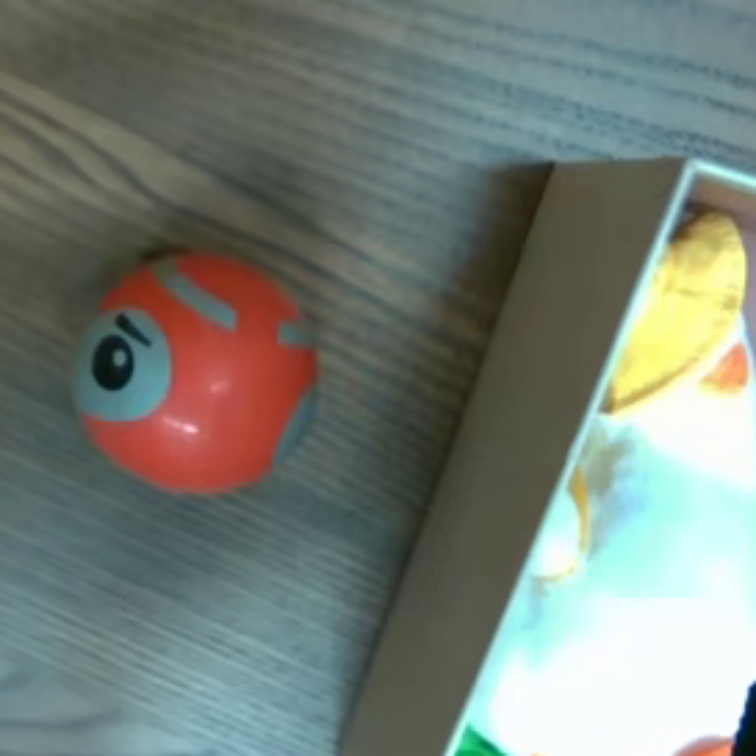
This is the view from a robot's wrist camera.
### If this image were projected onto a thin screen and watched from in front of the screen, would the plush duck near (627, 663) appear to the right or left of the red ball near (198, 361)?
right

### Dragging a cursor across the photo from the right edge to the left edge, which would it pass first, the red ball near (198, 361) or the plush duck near (627, 663)?
the plush duck

